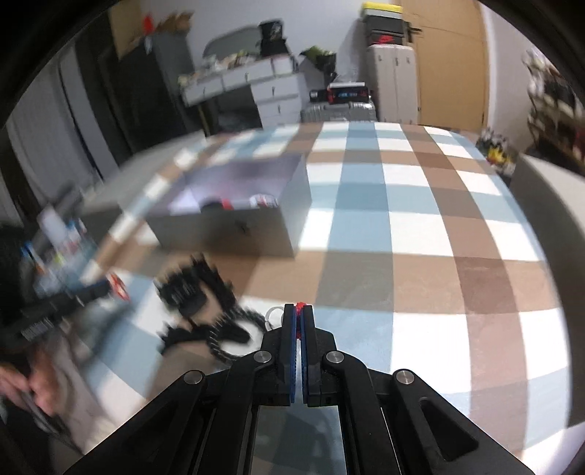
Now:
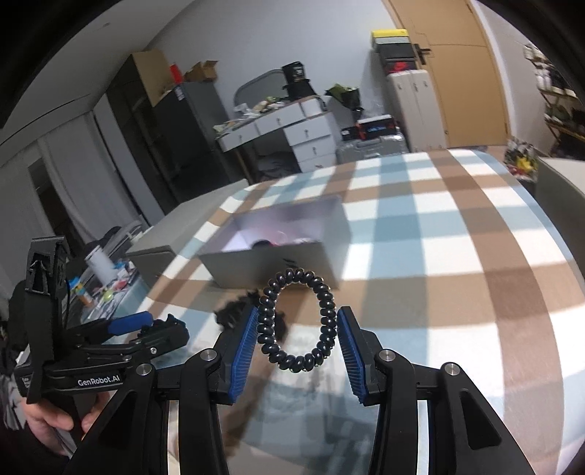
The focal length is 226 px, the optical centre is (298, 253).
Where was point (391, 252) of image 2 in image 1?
[354, 222]
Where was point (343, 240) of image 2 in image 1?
[302, 204]
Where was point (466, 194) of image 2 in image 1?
[439, 172]
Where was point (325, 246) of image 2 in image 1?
[283, 212]
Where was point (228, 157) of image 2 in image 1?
[189, 110]
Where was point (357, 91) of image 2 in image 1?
[333, 56]
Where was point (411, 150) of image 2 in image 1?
[380, 120]
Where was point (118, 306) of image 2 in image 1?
[68, 270]
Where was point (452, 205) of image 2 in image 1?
[424, 181]
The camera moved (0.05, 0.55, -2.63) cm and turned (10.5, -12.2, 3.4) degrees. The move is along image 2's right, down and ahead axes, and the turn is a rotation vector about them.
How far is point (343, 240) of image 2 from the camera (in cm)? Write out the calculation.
Match in image 1: (302, 204)
Lens distortion: small
With the camera's turn undone = (302, 204) rotated by (-10.5, 12.2, -3.4) degrees = (349, 244)
Disparity in x = 349 - 343 = 6 px, too small to triangulate
Estimated depth ~ 25.9 cm
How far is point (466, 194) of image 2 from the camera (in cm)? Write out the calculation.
Match in image 1: (439, 172)
Lens distortion: too large to triangulate
Estimated depth ~ 27.7 cm
